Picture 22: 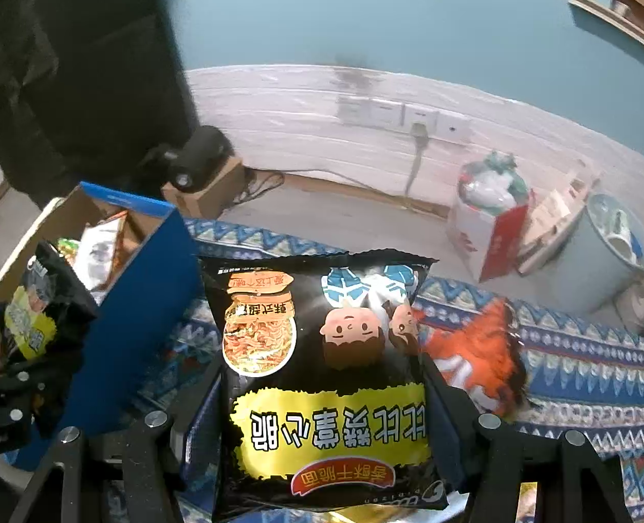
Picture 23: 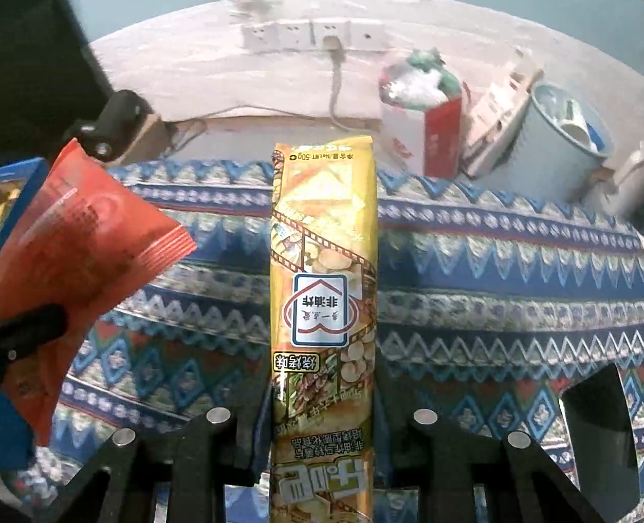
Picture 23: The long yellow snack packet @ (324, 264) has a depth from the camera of 10.5 cm.
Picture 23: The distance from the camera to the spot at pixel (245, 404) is 8.2 cm.
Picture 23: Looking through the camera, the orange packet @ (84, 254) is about 11.6 cm away.
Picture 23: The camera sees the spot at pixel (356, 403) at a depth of 8.9 cm.
